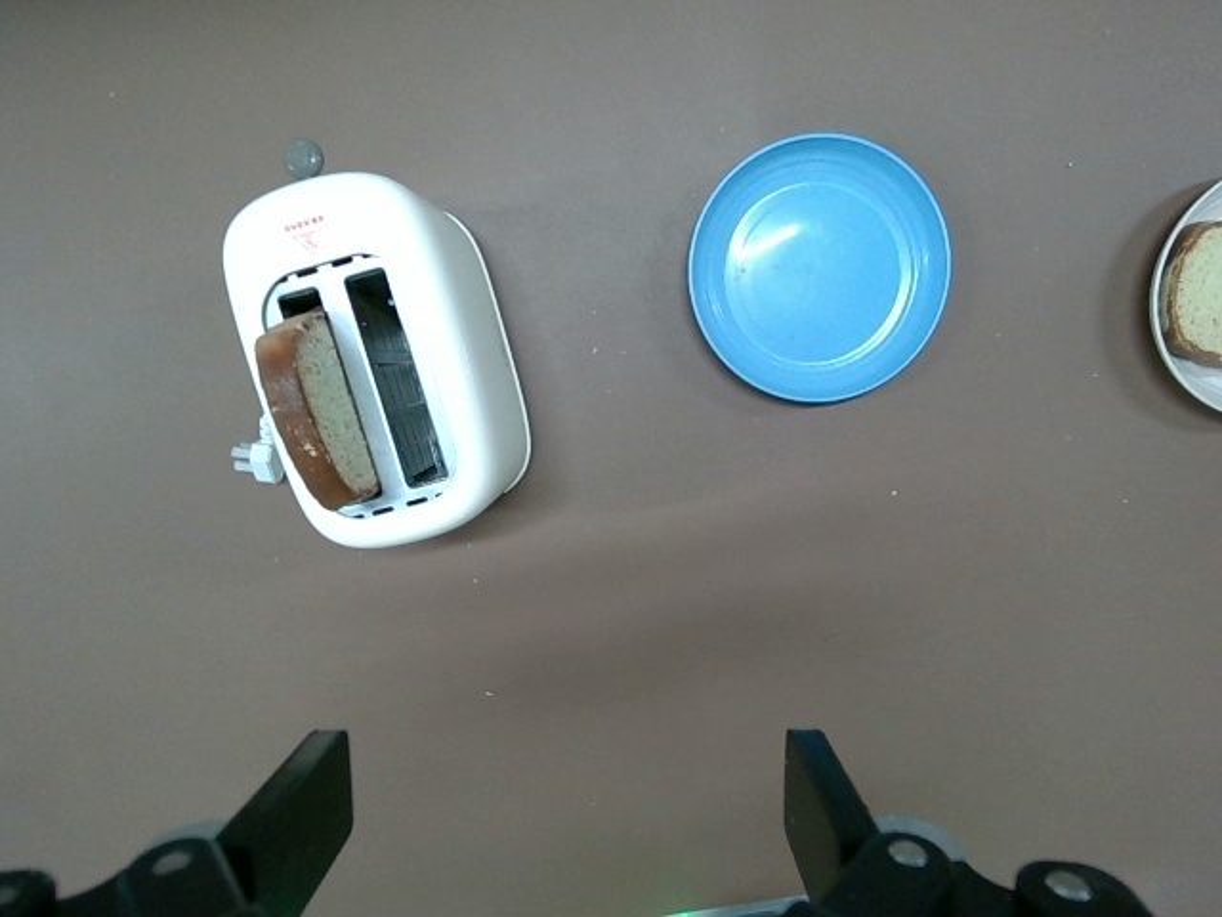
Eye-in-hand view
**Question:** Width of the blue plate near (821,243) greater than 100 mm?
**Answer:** yes

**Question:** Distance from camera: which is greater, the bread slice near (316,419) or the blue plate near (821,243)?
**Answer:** the blue plate

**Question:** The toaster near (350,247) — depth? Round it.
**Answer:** 42 cm

